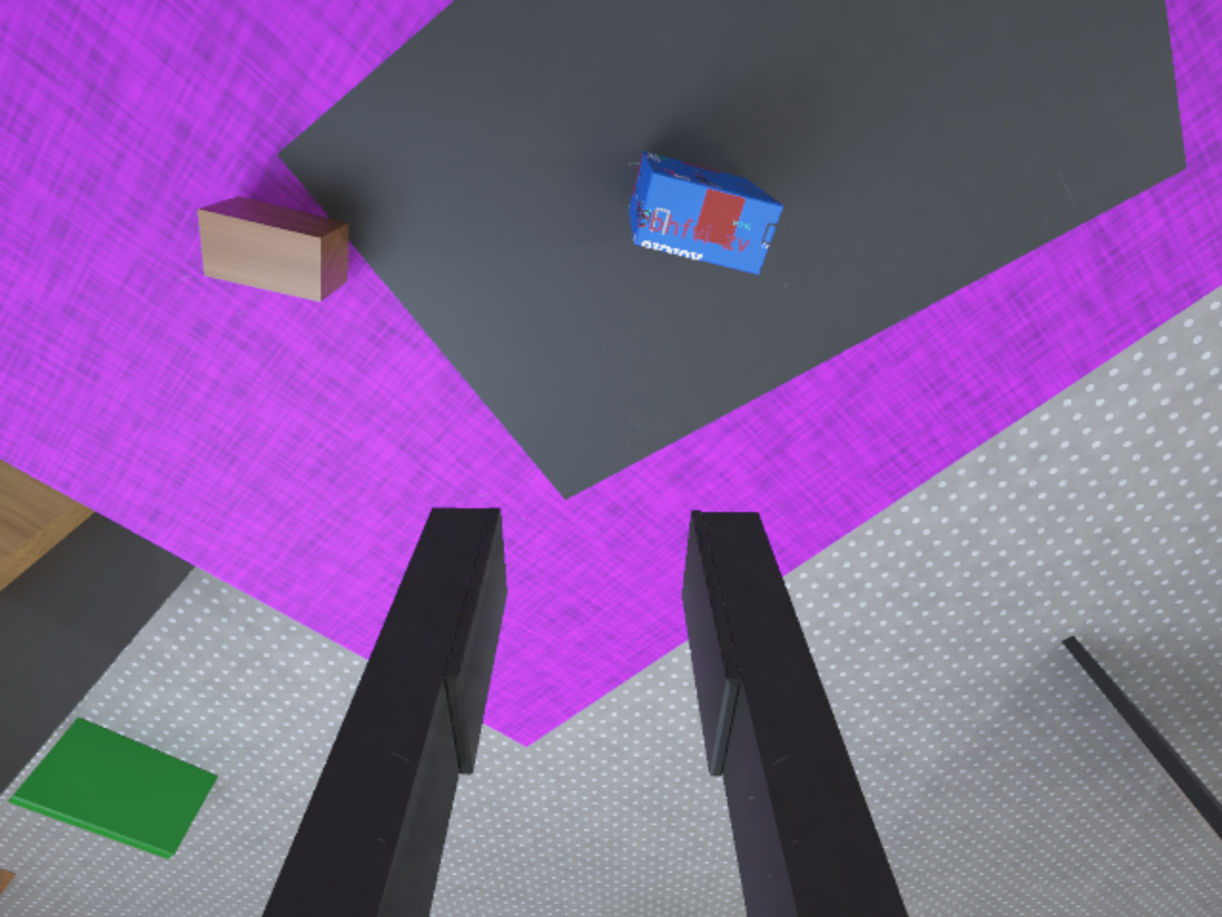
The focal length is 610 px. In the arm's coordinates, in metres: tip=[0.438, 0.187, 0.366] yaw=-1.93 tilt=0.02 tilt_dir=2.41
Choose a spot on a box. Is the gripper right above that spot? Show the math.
Box: at (701, 213)
Going straight down, the gripper lands at: (604, 228)
Gap right in the picture ≈ 0.043 m
Gap up in the picture ≈ 0.026 m
Picture right, in the arm's axes = (cos(yaw), sin(yaw)) = (cos(-1.93), sin(-1.93)) = (-0.352, -0.936)
Picture up, in the arm's axes = (-sin(yaw), cos(yaw)) = (0.936, -0.352)
Move = gap right × picture right + gap up × picture up = 0.043 × (-0.352, -0.936) + 0.026 × (0.936, -0.352) = (0.009, -0.049) m
Goal = tip + move = (0.438, 0.187) + (0.009, -0.049) = (0.447, 0.138) m
Distance to move = √(0.009² + (-0.049)²) = 0.050 m
Lined up (within 0.02 m)? 0.050 ≥ 0.02, so no
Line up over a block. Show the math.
Block: at (273, 247)
Going straight down, the gripper lands at: (604, 228)
Gap right in the picture ≈ -0.177 m
Gap up in the picture ≈ -0.007 m
Picture right, in the arm's axes = (cos(yaw), sin(yaw)) = (cos(-1.93), sin(-1.93)) = (-0.352, -0.936)
Picture up, in the arm's axes = (-sin(yaw), cos(yaw)) = (0.936, -0.352)
Move = gap right × picture right + gap up × picture up = -0.177 × (-0.352, -0.936) + (-0.007) × (0.936, -0.352) = (0.056, 0.168) m
Goal = tip + move = (0.438, 0.187) + (0.056, 0.168) = (0.494, 0.355) m
Distance to move = √(0.056² + 0.168²) = 0.177 m
Lined up before moving (within 0.02 m)? 0.177 ≥ 0.02, so no
